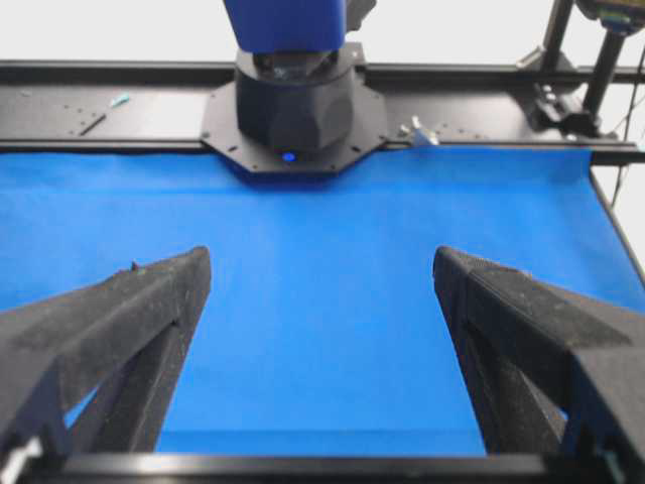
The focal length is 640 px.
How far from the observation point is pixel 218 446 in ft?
1.506

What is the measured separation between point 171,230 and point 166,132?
16.1cm

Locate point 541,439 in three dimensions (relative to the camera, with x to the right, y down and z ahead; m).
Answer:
(0.044, 0.038, 0.122)

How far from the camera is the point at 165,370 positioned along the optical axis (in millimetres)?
138

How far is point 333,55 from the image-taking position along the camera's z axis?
64.7 cm

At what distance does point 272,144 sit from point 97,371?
56.9 cm

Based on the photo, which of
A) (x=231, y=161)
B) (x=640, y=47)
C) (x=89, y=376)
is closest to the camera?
(x=89, y=376)

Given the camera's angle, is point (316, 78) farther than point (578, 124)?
No

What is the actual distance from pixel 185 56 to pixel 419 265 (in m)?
0.454

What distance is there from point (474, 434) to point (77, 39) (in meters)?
0.729

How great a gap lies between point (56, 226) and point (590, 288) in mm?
498

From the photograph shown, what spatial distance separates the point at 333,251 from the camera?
59.8 centimetres

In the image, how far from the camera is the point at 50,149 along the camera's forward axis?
67.7 cm

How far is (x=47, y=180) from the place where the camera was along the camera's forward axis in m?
0.655

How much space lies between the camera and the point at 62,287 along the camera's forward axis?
56.3 centimetres

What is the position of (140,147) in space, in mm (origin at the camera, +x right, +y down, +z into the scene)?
(-180, -95, 676)

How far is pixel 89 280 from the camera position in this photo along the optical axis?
56.9cm

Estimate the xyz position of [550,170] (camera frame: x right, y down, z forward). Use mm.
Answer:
(250, -70, 671)

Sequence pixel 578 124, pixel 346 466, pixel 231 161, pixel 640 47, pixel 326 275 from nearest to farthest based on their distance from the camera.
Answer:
pixel 346 466, pixel 326 275, pixel 231 161, pixel 578 124, pixel 640 47

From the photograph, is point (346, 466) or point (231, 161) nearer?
point (346, 466)

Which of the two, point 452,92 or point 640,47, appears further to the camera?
point 640,47

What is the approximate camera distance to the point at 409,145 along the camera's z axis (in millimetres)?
686

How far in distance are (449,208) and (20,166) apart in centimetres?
44.3
